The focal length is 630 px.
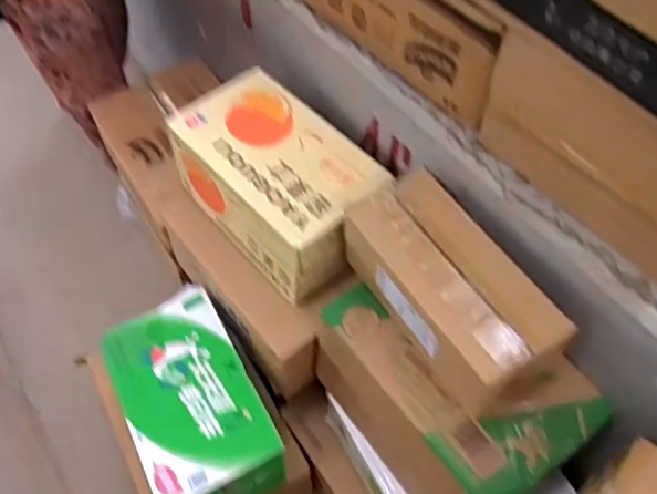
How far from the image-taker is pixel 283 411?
1.245 m

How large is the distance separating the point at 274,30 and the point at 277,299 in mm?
487

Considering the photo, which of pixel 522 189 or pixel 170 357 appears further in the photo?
pixel 170 357

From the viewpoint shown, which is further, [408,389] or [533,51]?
[408,389]

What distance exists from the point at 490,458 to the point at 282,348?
1.213 feet

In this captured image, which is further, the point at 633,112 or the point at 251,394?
the point at 251,394

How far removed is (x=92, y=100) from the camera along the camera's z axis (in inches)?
59.45

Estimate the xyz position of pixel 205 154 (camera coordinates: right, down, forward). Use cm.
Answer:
(-19.9, -14.9, 100.7)

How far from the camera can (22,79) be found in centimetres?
220.6

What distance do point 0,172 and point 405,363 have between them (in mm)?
1649

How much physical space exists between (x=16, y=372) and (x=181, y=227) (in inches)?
28.27

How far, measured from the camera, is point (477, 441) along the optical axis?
2.787 feet

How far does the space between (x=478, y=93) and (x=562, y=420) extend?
0.445m

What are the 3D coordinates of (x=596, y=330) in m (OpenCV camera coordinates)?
(0.335, 0.104, 0.822)

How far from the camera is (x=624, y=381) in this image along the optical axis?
2.710 feet

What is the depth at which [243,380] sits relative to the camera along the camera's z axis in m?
1.066

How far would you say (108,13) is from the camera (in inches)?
56.86

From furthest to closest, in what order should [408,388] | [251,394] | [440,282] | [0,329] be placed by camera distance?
1. [0,329]
2. [251,394]
3. [408,388]
4. [440,282]

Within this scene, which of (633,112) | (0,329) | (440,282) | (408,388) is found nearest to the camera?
(633,112)

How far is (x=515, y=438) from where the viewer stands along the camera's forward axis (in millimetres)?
855

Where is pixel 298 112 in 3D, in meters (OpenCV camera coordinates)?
(-0.052, -0.230, 1.076)

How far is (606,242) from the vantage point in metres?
0.795

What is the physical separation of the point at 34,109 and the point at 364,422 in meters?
1.697
